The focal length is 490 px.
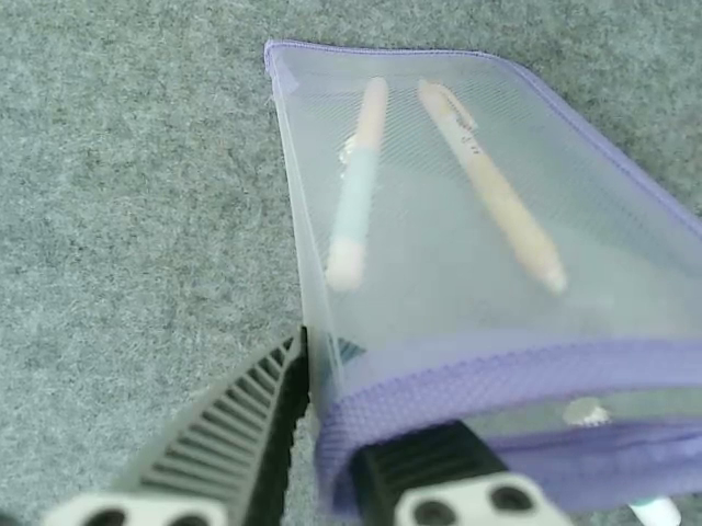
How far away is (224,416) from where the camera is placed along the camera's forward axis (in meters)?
0.09

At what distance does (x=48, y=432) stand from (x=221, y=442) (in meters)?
0.22

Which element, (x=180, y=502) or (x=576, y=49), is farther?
(x=576, y=49)

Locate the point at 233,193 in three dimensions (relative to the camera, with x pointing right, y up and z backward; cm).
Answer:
(-6.0, 3.6, -25.5)

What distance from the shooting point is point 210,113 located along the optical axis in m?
0.25

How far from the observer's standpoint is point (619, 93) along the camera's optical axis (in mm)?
269

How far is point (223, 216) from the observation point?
255 millimetres

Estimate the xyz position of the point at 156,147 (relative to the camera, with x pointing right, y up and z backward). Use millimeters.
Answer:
(-97, 59, -251)

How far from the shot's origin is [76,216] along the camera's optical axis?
24.9 cm

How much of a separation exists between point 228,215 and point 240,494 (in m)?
0.20

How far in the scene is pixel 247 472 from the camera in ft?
0.26

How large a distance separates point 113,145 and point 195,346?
0.11m

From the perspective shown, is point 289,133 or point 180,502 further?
point 289,133

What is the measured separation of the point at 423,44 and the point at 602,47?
9.7cm

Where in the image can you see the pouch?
[461, 230]

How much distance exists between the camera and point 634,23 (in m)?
0.27

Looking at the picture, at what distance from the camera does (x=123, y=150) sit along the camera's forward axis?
9.81 inches

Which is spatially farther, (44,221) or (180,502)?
(44,221)
